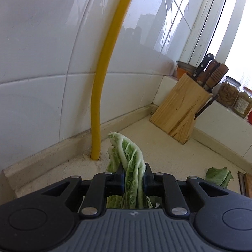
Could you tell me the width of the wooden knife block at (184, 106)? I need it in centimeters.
I'd put it at 12.2 cm.
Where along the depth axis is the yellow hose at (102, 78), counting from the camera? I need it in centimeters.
Roughly 25.1 cm from the viewpoint.
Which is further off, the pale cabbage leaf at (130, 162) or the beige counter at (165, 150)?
That would be the beige counter.
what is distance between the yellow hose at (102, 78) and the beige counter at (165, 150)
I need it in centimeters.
It's about 28.8 cm.
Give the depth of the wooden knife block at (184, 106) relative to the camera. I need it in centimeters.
I'd say 47.7 cm.
